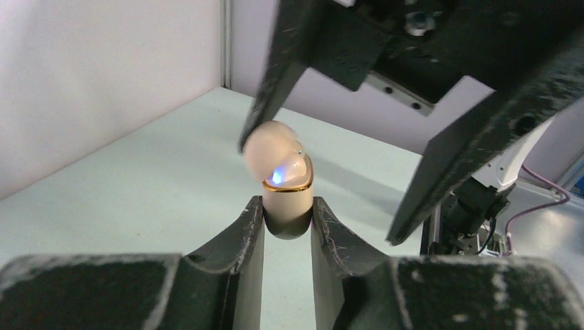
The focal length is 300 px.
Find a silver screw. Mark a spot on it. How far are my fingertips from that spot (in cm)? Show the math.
Where the fingertips would meet: at (290, 203), depth ≈ 14.9 cm
Silver screw: at (415, 23), depth ≈ 15.0 cm
Forward = object depth - fingertip depth = 15.0 - 14.9 = 0.1 cm
Right of the fingertips ≈ 6.3 cm
Down from the fingertips ≈ -9.2 cm
Total distance = √(forward² + right² + down²) = √(0.1² + 6.3² + (-9.2)²) = 11.2 cm
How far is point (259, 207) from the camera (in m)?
0.13
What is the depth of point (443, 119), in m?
0.82
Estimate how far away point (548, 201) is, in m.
0.74
